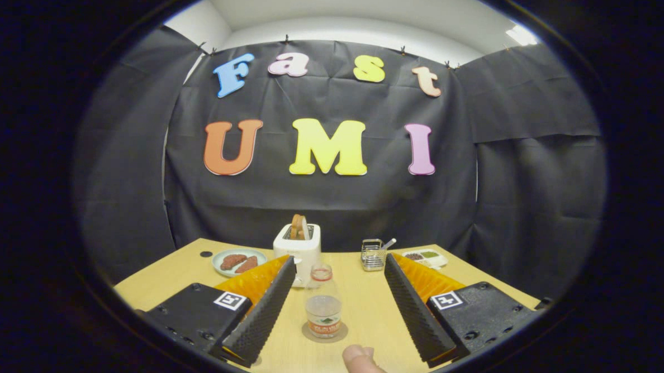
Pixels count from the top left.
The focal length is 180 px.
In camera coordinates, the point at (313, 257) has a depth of 43.3 cm.
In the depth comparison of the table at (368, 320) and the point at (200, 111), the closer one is the table at (368, 320).
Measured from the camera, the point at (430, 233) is 83.7 cm away.
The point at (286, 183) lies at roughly 78.0 cm from the camera.
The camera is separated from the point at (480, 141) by 82.6 cm.
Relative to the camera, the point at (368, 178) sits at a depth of 80.5 cm.
